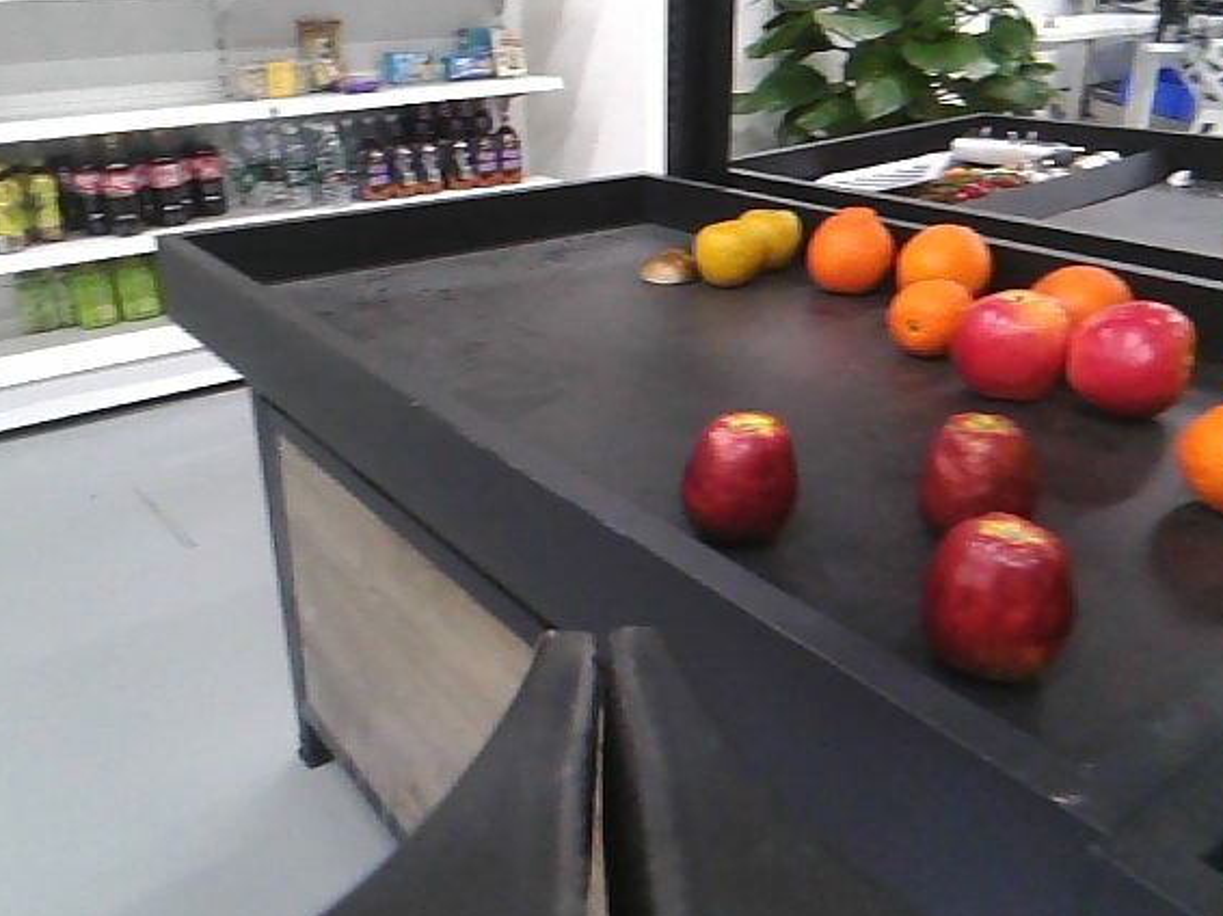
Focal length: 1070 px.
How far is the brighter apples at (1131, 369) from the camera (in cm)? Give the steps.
Real size ≈ 9.3 cm
Opposite edges: (1131, 301), (1131, 418)
Size in pixels = 418 - 301 = 117 px
Distance = focal length · real size / size in pixels = 1070 · 9.3 / 117 = 85.1 cm
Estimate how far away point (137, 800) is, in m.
1.47
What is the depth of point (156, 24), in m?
2.89
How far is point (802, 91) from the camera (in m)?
3.01
